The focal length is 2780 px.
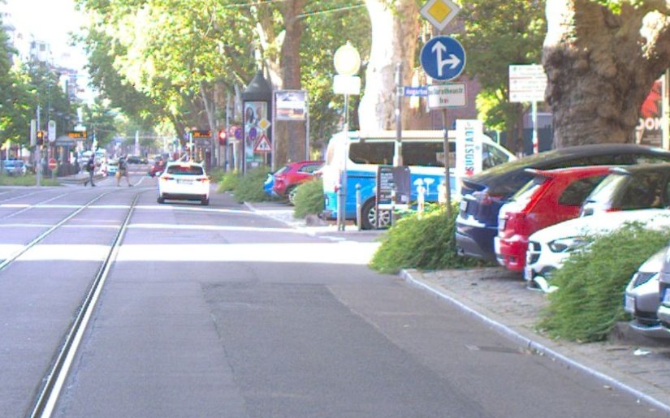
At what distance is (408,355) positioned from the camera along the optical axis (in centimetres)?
2255

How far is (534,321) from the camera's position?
26.7m

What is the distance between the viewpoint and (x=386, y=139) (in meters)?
57.5

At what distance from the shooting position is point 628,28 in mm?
37117

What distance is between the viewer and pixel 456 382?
1978 centimetres

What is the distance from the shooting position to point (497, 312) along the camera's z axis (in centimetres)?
2843

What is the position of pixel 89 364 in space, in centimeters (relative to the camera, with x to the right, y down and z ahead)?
(-184, 116, 2083)

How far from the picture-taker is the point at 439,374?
20.5 metres

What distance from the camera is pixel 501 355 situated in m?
22.9

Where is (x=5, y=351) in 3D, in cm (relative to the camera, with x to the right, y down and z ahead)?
(-258, 110, 2168)

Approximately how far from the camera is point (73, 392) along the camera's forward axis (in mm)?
18419
